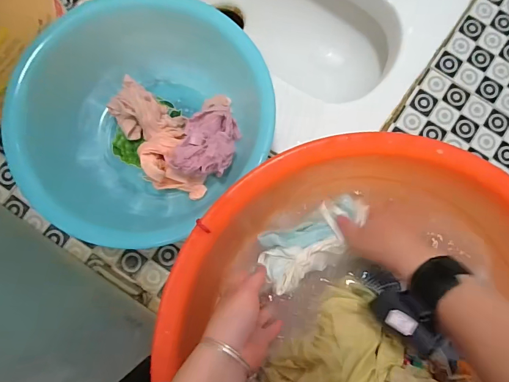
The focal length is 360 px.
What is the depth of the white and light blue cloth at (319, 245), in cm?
47.8
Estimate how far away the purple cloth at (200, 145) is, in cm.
47.8
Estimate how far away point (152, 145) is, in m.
0.459
